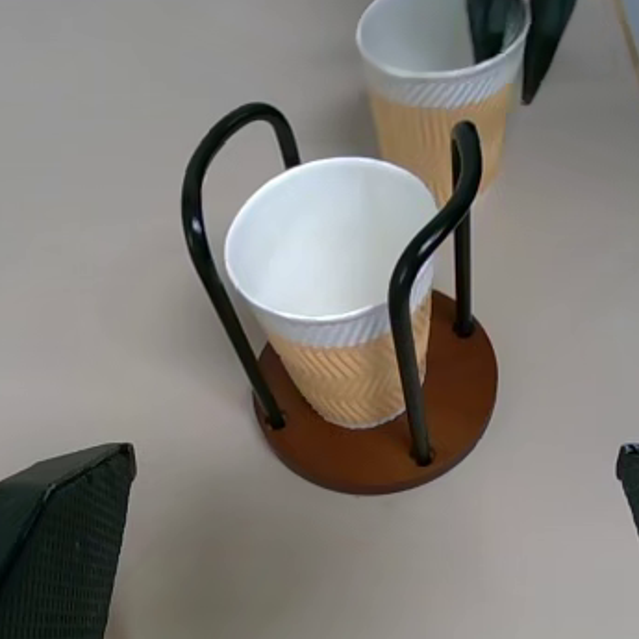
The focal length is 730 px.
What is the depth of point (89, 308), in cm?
37.2
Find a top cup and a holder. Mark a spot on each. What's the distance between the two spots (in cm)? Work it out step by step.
Top cup: at (428, 84), depth ≈ 28.5 cm
Holder: at (391, 456), depth ≈ 29.4 cm
Gap in the image plane ≈ 14.8 cm
Depth gap = 29.4 − 28.5 = 0.9 cm
Straight-line distance = √(gap in the image plane² + depth gap²) = √(14.8² + 0.9²) = 14.8 cm
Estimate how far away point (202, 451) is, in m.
0.320
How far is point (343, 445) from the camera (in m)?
0.300
